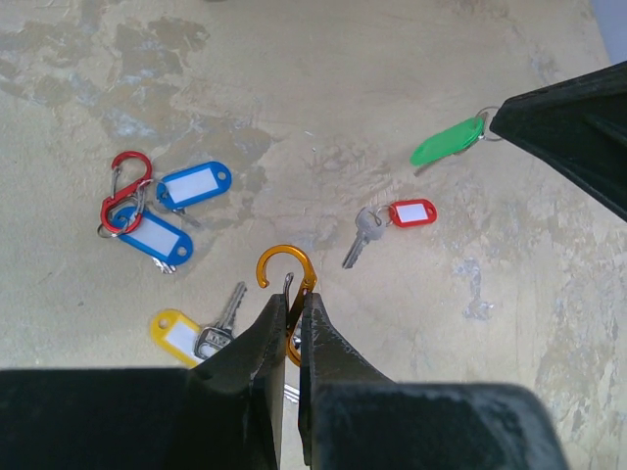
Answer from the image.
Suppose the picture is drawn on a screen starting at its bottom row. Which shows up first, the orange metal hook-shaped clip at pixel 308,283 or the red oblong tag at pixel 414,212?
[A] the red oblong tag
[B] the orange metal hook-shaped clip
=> B
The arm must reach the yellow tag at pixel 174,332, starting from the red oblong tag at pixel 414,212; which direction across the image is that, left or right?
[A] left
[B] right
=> A
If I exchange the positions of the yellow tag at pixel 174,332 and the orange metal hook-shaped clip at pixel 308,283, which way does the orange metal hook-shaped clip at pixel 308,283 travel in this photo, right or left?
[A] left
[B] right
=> A
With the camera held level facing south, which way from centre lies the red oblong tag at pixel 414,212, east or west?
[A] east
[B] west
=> B
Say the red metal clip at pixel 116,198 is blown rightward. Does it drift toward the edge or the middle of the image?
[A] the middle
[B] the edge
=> A
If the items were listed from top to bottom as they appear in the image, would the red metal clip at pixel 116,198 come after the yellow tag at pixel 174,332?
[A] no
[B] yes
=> A
